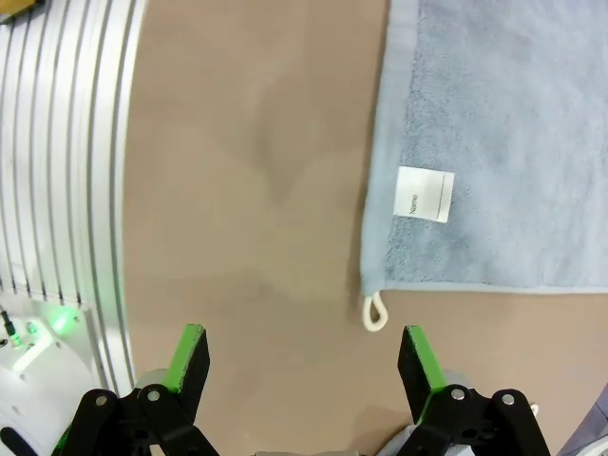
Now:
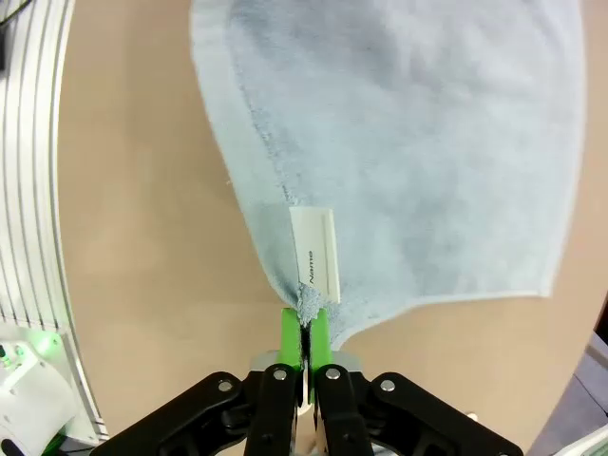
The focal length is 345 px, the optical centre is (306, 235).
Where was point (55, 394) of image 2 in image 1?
[72, 379]
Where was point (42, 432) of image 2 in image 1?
[54, 425]
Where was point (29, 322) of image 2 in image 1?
[46, 295]
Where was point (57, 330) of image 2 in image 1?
[79, 305]
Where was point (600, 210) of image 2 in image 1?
out of view
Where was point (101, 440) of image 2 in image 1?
hidden
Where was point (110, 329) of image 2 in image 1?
[172, 306]
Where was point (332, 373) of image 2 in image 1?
on the gripper
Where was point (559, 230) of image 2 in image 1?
out of view
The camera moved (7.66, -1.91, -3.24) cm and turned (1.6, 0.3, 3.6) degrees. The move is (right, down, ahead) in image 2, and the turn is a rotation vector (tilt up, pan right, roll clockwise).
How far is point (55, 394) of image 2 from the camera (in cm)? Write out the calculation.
Match in image 1: (72, 379)
Lens distortion: too large to triangulate
Depth: about 37.2 cm
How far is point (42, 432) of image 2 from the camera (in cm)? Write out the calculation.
Match in image 1: (54, 425)
Lens distortion: too large to triangulate
Depth: about 32.1 cm
